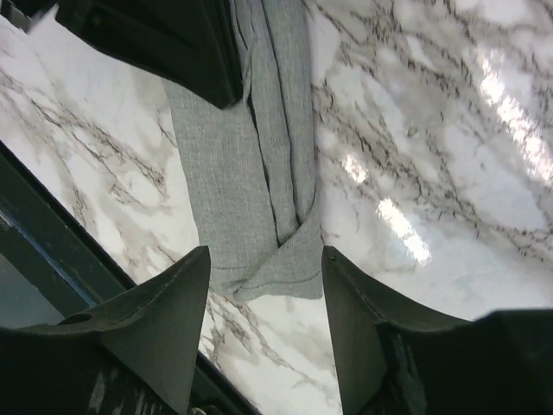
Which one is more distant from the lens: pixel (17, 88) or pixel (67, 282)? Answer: Pixel (67, 282) is the more distant one.
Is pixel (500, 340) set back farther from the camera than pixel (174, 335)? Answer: no
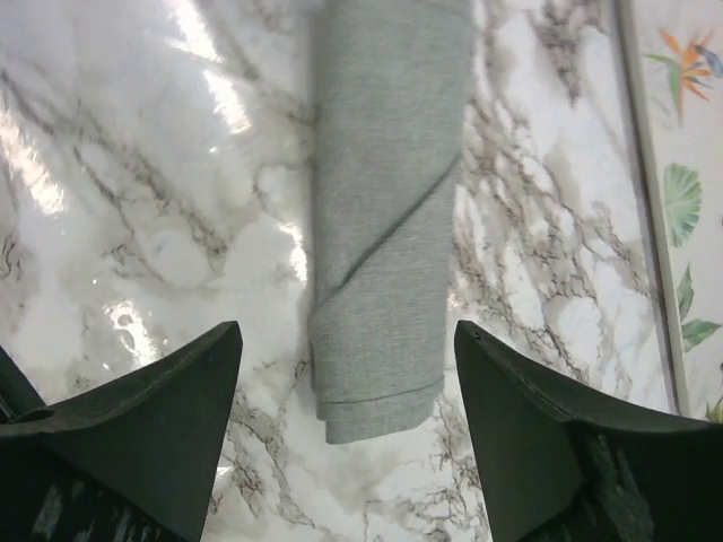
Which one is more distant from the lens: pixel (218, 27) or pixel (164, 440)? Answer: Pixel (218, 27) is the more distant one.
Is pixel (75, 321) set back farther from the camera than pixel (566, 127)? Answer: no
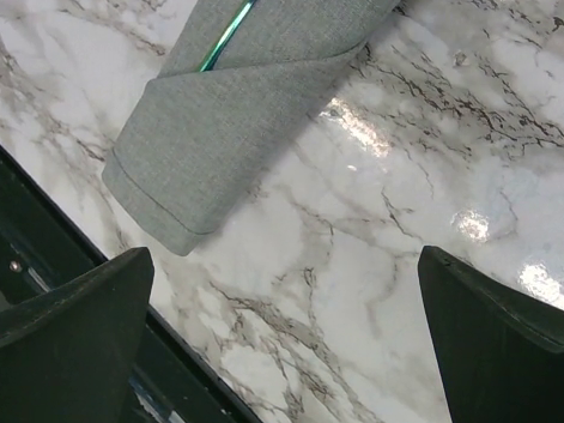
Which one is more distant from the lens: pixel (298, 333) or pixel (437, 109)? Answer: Pixel (298, 333) is the more distant one.
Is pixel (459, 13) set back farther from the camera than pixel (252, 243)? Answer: no
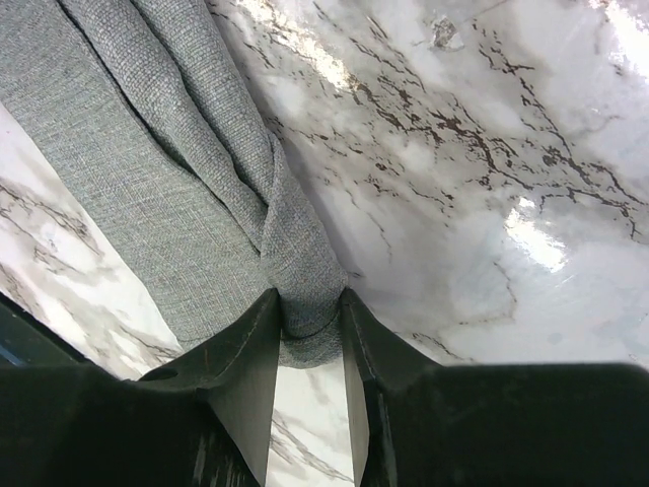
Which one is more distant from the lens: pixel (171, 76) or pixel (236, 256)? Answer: Pixel (236, 256) is the more distant one.
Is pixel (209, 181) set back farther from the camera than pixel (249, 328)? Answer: yes
